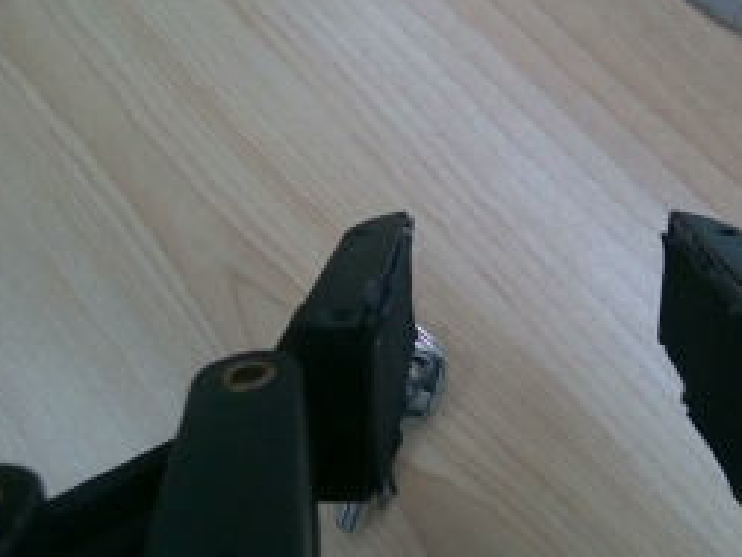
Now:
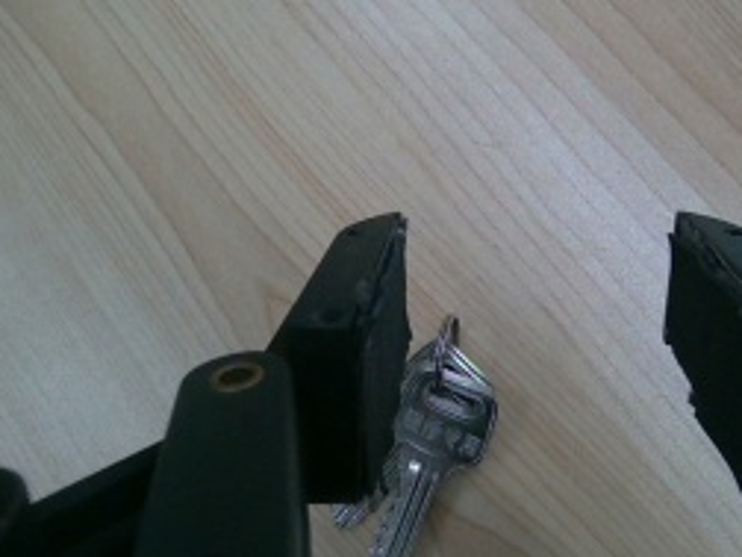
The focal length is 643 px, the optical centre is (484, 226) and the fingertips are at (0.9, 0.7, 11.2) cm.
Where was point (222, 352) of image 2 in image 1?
[193, 333]
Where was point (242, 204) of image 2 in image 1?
[209, 198]
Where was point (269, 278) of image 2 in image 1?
[236, 263]
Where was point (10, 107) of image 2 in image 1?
out of view
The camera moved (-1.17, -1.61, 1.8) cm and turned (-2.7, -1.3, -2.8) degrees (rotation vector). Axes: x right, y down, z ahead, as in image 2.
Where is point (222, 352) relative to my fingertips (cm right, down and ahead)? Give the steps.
Match in image 1: (193, 333)
Lens distortion: small
With the camera's turn undone = (193, 333) rotated by (2.7, 1.3, 2.8) degrees = (208, 287)
Shift in y = 287 − 352 = -65 px
Pixels from centre = 287 − 226 = 61 px
Depth = (focal length × move down − pixels from centre × move ahead) ÷ shift = (643 × (-1.61) − 61 × 1.8) ÷ (-65) = (-1035.23 − 109.8) ÷ (-65) = -1145.03 ÷ (-65) = 17.6 cm
Right of the camera = (x − centre x) × depth ÷ focal length = (222 − 484) × 17.6 ÷ 643 = -7.2 cm
Down from the camera = (y − centre y) × depth ÷ focal length = (352 − 226) × 17.6 ÷ 643 = 3.4 cm
From the fingertips = (right, down, depth) − fingertips = (-7.2, 3.4, 17.6) − (0.9, 0.7, 11.2) = (-8.1, 2.7, 6.4) cm
Is that point where the fingertips would close? no
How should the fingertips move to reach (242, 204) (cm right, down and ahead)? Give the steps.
Match in image 1: (209, 198)
Lens distortion: small
With the camera's turn undone = (209, 198) rotated by (2.7, 1.3, 2.8) degrees = (228, 155)
Shift in y = 155 − 204 = -49 px
Pixels from centre = 155 − 226 = -71 px
Depth = (focal length × move down − pixels from centre × move ahead) ÷ shift = (643 × (-1.61) − (-71) × 1.8) ÷ (-49) = (-1035.23 − (-127.8)) ÷ (-49) = -907.43 ÷ (-49) = 18.5 cm
Right of the camera = (x − centre x) × depth ÷ focal length = (242 − 484) × 18.5 ÷ 643 = -7.0 cm
Down from the camera = (y − centre y) × depth ÷ focal length = (204 − 226) × 18.5 ÷ 643 = -0.6 cm
From the fingertips = (right, down, depth) − fingertips = (-7.0, -0.6, 18.5) − (0.9, 0.7, 11.2) = (-7.9, -1.3, 7.3) cm
Is that point where the fingertips would close? no
